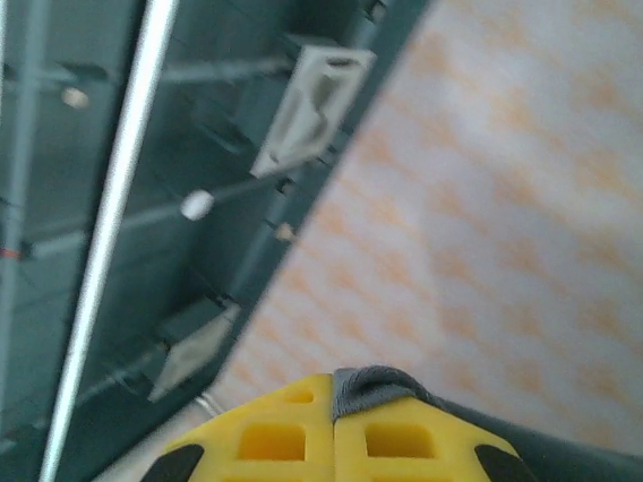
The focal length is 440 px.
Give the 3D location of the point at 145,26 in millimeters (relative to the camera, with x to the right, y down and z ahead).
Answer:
(-588, -718, 1473)

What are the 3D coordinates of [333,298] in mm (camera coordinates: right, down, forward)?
(21, 98, 765)

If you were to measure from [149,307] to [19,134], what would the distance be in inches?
109.22

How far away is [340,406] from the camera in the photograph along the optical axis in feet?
0.249

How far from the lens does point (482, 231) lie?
59.9 cm

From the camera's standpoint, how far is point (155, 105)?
2.763 meters

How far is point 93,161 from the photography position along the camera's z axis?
2624mm

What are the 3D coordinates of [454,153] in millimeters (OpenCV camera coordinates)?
(179, -118, 586)

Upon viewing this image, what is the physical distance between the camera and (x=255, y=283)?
13.743 feet

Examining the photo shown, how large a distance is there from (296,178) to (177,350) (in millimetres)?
1966

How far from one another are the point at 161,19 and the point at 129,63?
0.199 metres

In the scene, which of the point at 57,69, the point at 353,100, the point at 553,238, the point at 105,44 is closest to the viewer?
the point at 553,238

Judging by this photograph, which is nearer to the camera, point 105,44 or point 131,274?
point 105,44

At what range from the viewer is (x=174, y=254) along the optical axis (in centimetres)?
392.2

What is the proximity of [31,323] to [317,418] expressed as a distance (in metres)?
3.343

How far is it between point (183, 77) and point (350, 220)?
1661 mm

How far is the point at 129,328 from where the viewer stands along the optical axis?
4.023 metres

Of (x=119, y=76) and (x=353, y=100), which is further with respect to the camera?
(x=353, y=100)

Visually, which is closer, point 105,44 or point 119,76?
point 119,76

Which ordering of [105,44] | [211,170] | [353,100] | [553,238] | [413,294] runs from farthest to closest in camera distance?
[353,100]
[211,170]
[105,44]
[413,294]
[553,238]

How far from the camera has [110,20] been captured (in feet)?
7.014

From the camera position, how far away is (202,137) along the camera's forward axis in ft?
9.833

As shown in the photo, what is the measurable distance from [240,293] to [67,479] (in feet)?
7.018
